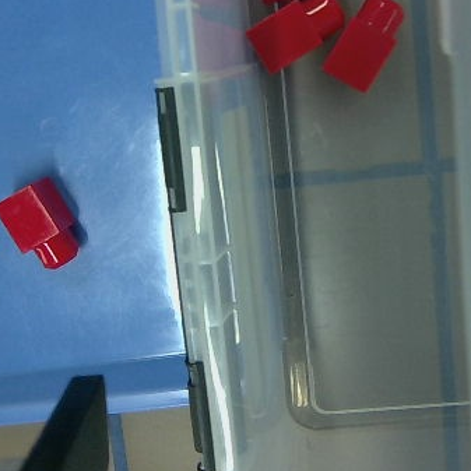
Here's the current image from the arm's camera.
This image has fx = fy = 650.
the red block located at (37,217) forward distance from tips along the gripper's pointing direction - 10.3 inches
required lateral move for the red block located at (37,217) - left
